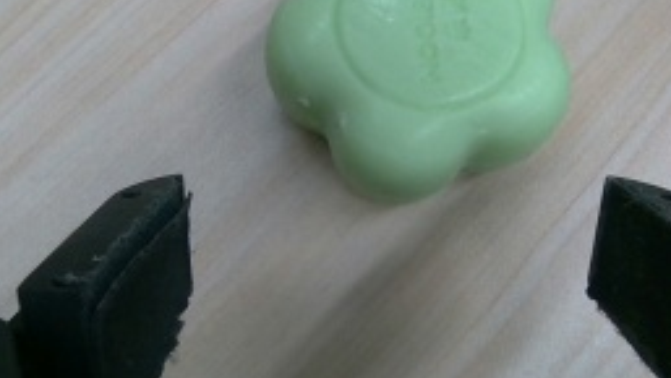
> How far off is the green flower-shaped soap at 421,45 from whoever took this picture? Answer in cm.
~11.0 centimeters
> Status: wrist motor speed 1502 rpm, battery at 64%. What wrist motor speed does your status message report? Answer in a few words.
1502 rpm
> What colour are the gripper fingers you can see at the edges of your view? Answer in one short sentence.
The gripper fingers are black.
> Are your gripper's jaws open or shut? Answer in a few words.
They are open.
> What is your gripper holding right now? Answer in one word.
Nothing
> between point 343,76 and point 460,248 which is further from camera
point 460,248
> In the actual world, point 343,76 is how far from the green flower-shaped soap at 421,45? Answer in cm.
~1.7 centimeters
